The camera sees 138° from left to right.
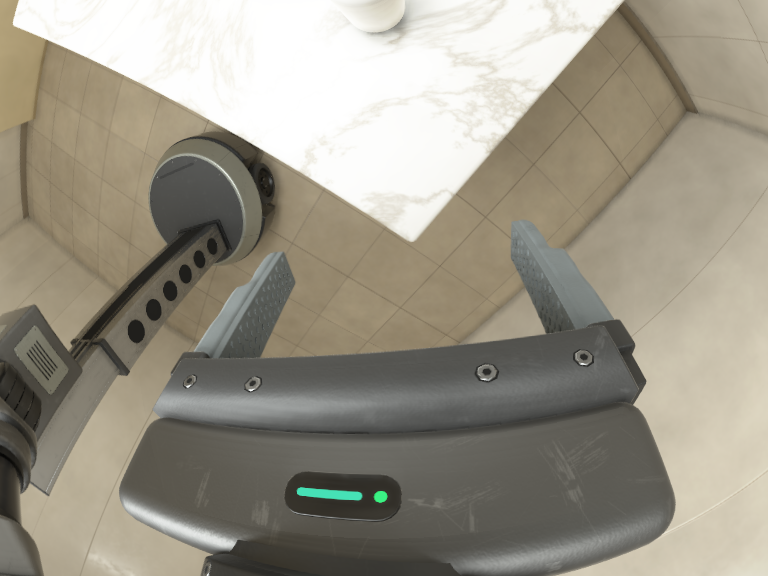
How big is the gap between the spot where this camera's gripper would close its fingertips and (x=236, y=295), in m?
0.076

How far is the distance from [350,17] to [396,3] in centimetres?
4.6

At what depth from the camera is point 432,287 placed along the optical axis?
1.474 meters

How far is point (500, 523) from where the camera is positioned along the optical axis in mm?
34

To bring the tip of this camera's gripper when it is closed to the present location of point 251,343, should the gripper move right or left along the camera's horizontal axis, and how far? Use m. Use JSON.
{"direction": "left", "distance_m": 0.058}

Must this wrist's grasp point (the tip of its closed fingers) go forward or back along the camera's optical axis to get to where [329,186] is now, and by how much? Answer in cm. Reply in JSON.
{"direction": "forward", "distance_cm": 24.7}

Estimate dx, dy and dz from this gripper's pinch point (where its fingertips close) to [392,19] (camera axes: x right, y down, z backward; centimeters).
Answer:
(0.3, -25.2, -8.9)

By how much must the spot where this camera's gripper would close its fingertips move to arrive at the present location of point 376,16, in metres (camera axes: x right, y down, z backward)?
(-0.012, -0.222, -0.058)

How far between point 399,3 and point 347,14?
1.93 inches

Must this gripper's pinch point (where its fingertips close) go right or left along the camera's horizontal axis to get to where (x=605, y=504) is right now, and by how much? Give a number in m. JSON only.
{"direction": "right", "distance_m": 0.026}

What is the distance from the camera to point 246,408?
0.198ft

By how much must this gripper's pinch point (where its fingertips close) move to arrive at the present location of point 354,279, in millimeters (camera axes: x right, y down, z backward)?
(-143, -23, -1329)

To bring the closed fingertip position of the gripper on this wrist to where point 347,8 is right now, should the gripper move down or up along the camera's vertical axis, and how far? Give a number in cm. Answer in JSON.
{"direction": "up", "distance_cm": 20.3}

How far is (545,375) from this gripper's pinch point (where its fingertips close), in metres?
0.106

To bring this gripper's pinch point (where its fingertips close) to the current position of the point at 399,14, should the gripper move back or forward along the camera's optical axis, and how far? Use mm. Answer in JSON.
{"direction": "forward", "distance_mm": 90}

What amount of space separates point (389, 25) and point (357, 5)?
0.361 ft

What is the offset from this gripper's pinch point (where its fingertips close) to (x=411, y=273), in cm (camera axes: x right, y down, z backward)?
(11.8, -4.9, -128.6)

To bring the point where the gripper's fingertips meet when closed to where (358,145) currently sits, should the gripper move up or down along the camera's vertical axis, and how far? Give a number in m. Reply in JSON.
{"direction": "up", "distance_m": 0.158}

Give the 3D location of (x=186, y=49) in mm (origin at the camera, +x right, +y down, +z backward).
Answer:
(-264, -318, -283)

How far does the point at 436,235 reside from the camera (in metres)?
1.318
